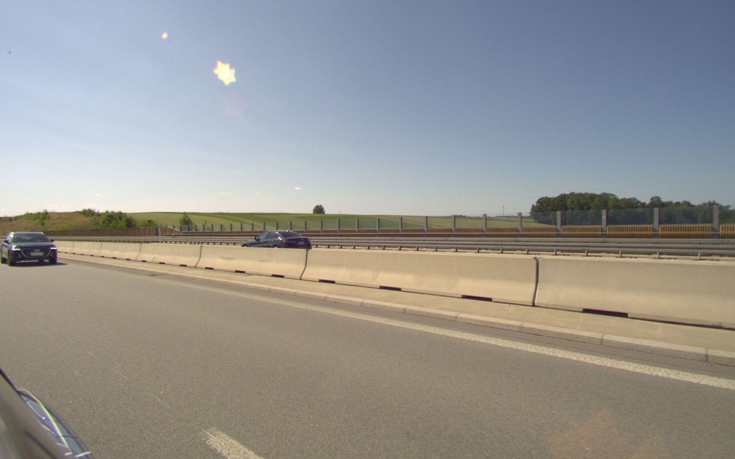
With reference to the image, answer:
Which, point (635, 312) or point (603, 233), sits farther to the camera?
point (603, 233)

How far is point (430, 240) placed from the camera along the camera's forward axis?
24911 mm

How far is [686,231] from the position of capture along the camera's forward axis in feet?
55.4

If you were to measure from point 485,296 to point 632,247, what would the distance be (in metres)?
13.6

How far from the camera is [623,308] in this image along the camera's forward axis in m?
5.82

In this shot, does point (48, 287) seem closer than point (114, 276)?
Yes

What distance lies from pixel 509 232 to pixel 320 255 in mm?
14732

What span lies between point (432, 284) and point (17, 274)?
18372 mm

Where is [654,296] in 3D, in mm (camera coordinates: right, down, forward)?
(4110, 935, 5663)

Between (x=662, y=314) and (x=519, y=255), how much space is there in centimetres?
1645

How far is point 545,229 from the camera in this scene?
20.8 meters

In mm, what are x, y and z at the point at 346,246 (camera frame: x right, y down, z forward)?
(-926, 715, 16703)

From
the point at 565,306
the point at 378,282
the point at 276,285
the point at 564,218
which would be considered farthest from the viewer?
the point at 564,218

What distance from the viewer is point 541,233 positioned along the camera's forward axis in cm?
2060

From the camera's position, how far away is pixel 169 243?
154 feet

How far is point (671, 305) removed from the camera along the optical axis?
5494mm

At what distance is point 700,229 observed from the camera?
16.8m

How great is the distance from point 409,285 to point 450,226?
16.2 metres

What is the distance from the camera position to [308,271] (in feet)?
34.2

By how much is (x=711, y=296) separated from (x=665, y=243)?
14.8 meters

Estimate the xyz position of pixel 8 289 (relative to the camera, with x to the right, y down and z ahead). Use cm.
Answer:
(-1056, 172, 1124)

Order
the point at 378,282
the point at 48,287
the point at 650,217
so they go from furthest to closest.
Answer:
the point at 650,217, the point at 48,287, the point at 378,282

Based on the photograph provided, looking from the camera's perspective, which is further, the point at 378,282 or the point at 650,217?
the point at 650,217
